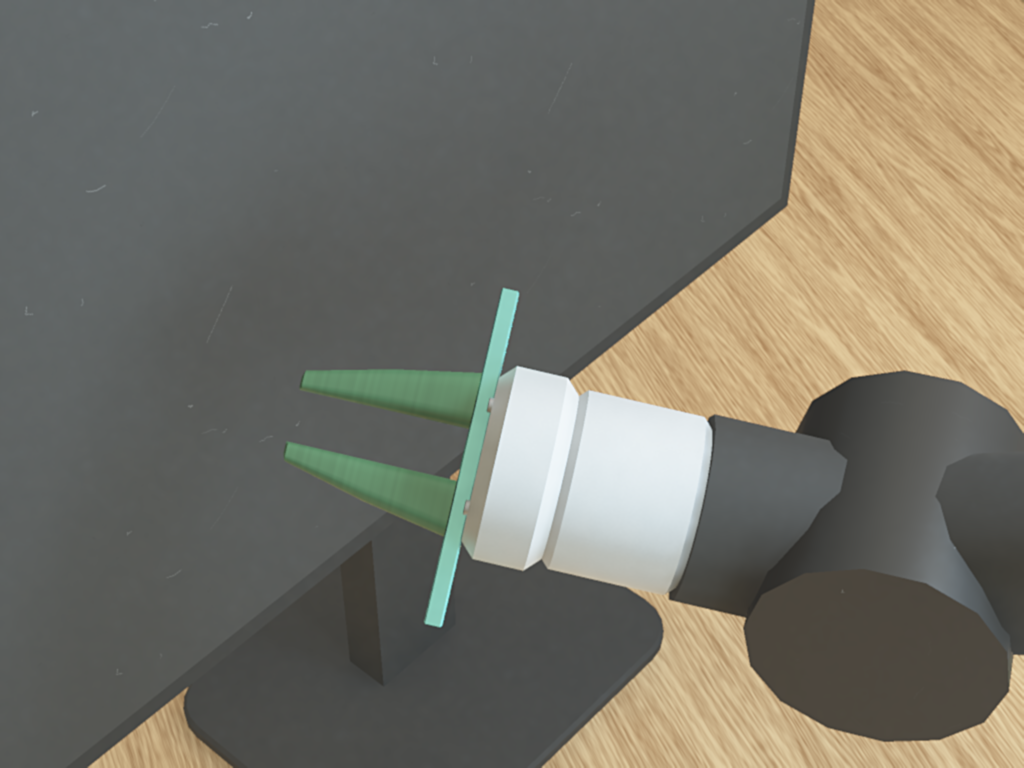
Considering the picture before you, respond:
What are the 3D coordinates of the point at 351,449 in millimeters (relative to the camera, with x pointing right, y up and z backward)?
(-70, -29, -780)

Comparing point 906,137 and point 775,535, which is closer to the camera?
point 775,535

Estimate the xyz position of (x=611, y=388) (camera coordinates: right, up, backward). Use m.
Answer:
(0.062, -0.003, -1.106)

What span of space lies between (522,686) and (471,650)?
0.117 ft

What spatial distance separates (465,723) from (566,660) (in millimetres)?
66

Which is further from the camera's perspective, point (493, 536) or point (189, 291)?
point (189, 291)

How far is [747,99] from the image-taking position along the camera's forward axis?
0.911 meters

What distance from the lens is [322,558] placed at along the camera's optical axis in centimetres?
80.4

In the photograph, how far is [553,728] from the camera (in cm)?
91.2

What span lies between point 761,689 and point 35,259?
1.650 feet

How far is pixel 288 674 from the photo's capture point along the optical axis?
36.87 inches

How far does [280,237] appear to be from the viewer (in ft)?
2.207

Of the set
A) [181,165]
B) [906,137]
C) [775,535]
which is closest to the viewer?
[775,535]

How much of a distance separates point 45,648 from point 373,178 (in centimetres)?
22.0

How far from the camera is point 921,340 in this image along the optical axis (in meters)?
1.138

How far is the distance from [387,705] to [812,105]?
0.617m

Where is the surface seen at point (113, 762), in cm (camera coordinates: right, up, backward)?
(-20.3, -19.2, -90.9)

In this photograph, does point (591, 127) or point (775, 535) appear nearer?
point (775, 535)

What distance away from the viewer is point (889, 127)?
130.3cm

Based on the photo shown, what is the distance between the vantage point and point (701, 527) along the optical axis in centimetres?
56.9

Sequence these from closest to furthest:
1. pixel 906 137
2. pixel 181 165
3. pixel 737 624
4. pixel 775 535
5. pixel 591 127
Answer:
pixel 775 535 < pixel 181 165 < pixel 591 127 < pixel 737 624 < pixel 906 137

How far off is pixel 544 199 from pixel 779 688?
0.953ft

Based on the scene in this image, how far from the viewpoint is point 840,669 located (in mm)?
577
